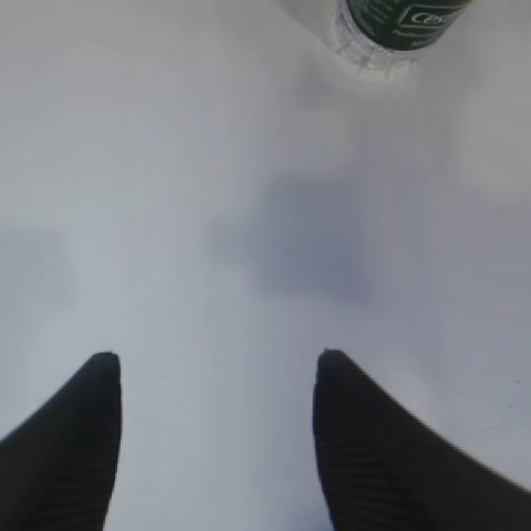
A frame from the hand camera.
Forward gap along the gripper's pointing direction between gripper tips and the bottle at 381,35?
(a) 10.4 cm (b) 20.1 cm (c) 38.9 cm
(b) 20.1 cm
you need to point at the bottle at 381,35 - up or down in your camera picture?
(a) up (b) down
(a) up
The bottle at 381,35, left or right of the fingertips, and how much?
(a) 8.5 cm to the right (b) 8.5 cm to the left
(a) 8.5 cm to the right
